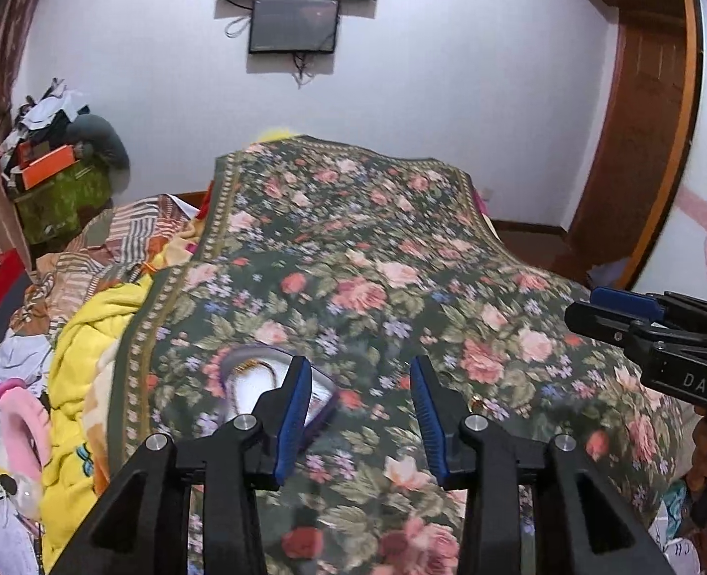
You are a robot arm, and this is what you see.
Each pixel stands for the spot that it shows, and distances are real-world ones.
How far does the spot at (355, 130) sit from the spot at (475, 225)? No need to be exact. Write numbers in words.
Ninety-four centimetres
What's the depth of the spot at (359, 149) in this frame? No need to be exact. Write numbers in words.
Eighty-four centimetres
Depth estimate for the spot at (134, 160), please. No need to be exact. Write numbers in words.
One hundred twenty-two centimetres
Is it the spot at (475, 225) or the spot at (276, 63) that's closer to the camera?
The spot at (475, 225)
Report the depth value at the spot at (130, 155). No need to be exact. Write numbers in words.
One hundred twenty centimetres
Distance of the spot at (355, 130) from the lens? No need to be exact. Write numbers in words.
One hundred forty-two centimetres
